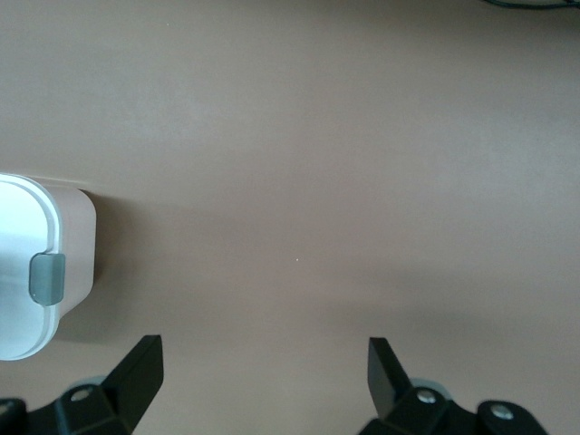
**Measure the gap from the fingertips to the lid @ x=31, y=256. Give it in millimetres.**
404

